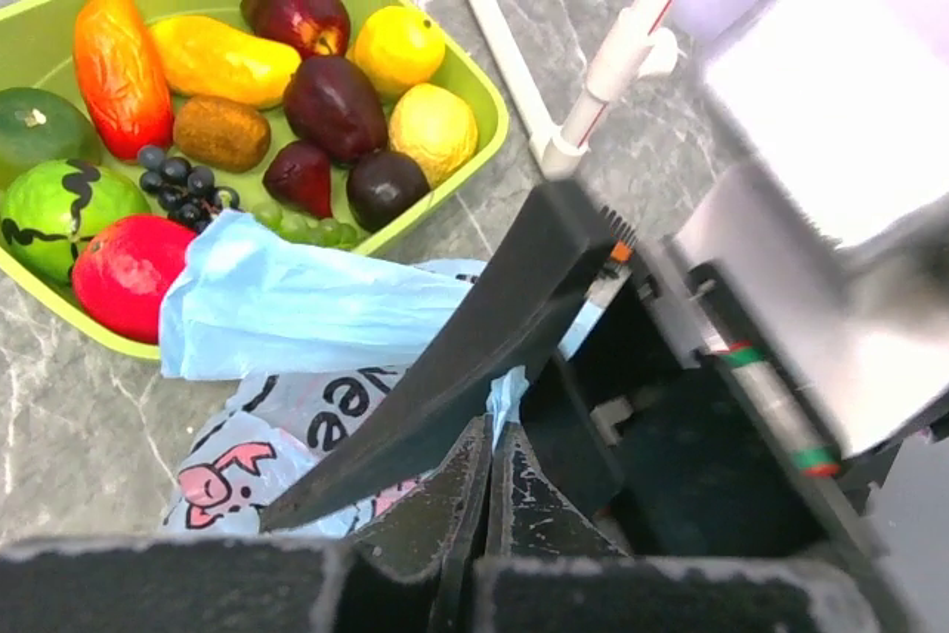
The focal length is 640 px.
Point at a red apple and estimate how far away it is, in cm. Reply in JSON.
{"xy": [129, 265], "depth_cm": 34.9}
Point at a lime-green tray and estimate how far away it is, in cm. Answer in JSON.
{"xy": [8, 51], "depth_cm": 42.4}
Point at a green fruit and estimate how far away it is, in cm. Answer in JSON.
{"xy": [24, 126], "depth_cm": 41.0}
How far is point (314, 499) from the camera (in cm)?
16.6
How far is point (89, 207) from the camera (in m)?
0.379
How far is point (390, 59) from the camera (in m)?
0.498
